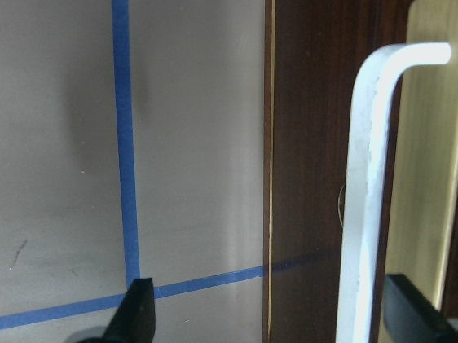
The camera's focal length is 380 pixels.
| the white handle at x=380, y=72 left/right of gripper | right |
